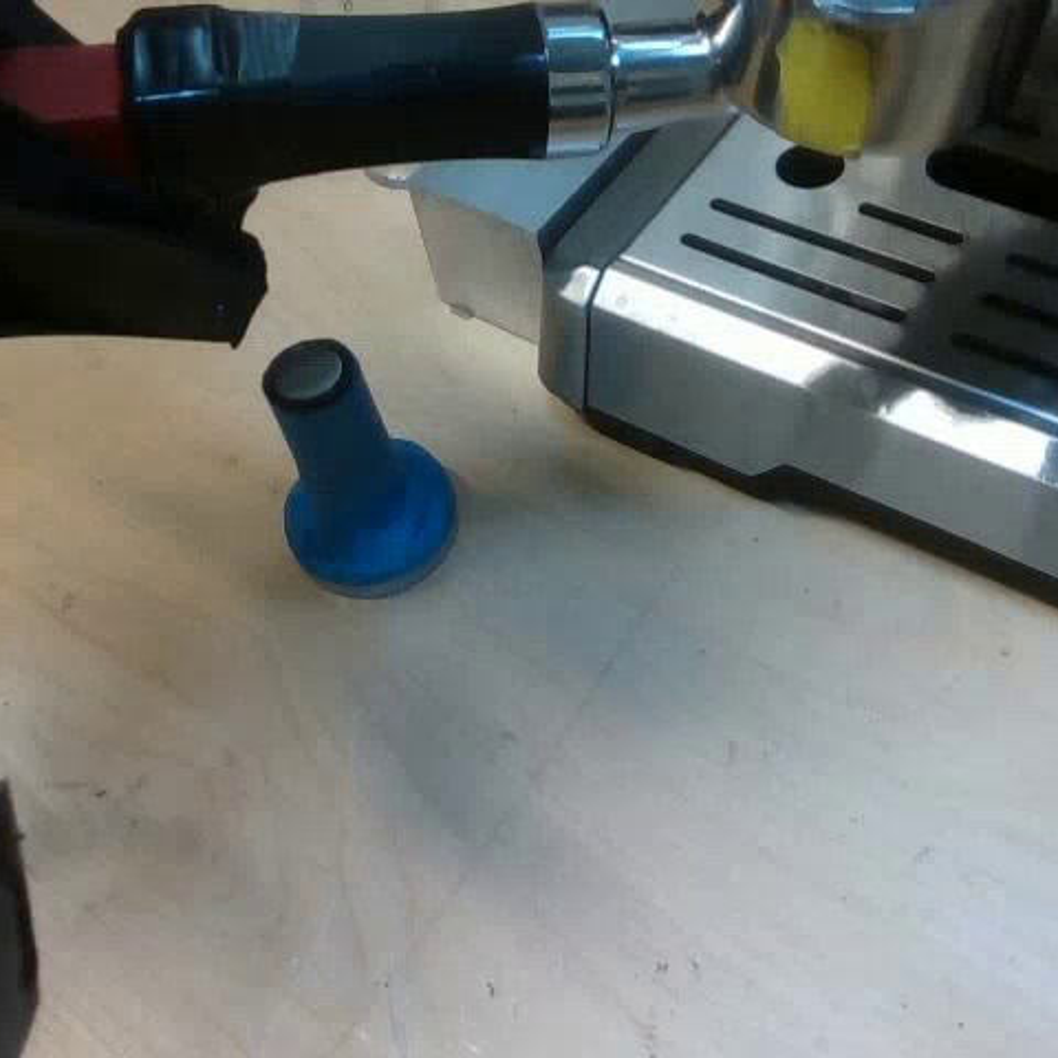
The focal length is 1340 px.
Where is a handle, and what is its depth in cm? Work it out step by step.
Location: (250, 100)
Edge pixels: (129, 102), (548, 100)
Apparent size = √((548 − 129)² + (102 − 100)²) = 419 px
Actual size ≈ 7.1 cm
Distance = focal length × actual size / apparent size = 1340 × 7.1 / 419 = 22.7 cm
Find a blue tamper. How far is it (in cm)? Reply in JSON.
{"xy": [371, 505], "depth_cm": 37.5}
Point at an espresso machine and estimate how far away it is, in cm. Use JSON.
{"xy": [924, 307], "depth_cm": 34.5}
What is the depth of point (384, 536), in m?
0.381
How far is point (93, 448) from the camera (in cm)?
44.0
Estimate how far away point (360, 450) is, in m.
0.359
